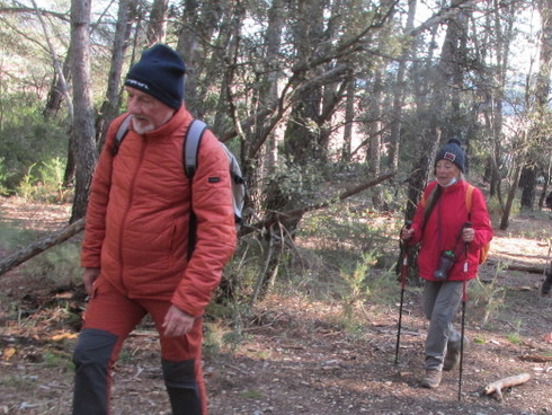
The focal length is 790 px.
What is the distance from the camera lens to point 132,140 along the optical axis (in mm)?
4067

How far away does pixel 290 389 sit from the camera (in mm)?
6067

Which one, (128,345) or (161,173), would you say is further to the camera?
(128,345)

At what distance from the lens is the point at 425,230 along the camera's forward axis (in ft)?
21.3

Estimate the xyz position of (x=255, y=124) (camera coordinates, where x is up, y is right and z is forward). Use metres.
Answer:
(0.79, -0.19, 7.91)

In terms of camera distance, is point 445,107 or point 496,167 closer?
point 445,107

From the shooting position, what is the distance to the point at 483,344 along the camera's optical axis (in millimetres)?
7873

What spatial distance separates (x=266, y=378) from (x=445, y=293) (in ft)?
5.32

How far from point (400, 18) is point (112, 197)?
19.4 ft

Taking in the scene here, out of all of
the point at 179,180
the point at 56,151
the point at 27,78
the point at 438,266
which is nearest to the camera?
the point at 179,180

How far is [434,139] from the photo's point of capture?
415 inches

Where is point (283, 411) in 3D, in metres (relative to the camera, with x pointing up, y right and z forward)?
(-1.46, 0.05, 5.57)

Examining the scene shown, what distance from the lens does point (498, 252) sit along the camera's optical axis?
14538 millimetres

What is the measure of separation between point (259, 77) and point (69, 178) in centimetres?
1067

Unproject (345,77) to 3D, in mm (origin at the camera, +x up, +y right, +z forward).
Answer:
(1287, 706, 8018)

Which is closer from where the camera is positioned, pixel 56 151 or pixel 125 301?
pixel 125 301

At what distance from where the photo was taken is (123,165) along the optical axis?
407cm

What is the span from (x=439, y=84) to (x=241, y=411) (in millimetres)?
6418

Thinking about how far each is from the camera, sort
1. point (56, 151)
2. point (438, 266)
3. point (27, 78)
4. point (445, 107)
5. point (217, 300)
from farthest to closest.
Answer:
point (27, 78)
point (56, 151)
point (445, 107)
point (217, 300)
point (438, 266)

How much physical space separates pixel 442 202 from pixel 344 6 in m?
2.39

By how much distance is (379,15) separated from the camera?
764cm

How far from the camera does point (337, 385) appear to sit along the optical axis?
6285 millimetres

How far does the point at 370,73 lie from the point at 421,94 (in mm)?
2109
